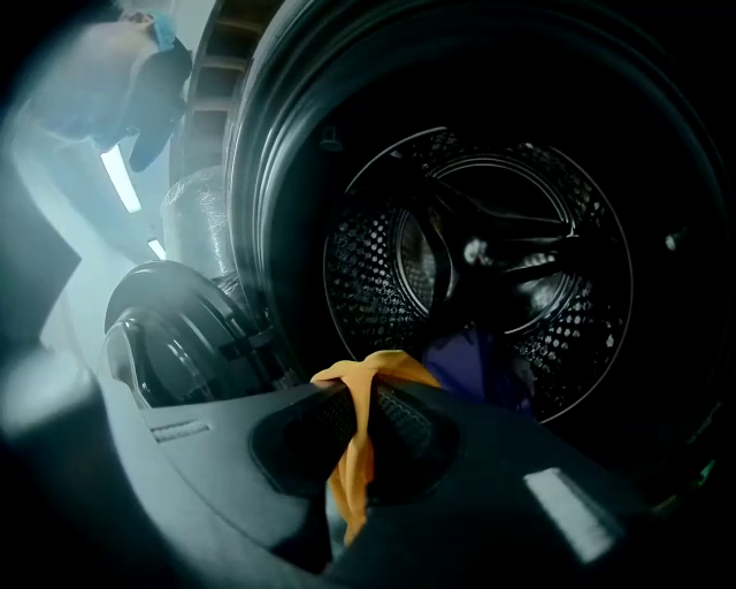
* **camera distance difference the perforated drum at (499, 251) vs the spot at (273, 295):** 7.6 inches.
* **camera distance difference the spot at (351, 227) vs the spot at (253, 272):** 7.5 inches.
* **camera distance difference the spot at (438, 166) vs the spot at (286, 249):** 7.9 inches.
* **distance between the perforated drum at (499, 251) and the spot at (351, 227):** 15.2 inches.
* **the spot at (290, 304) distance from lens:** 8.3 inches.
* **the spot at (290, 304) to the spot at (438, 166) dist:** 19.1 inches.
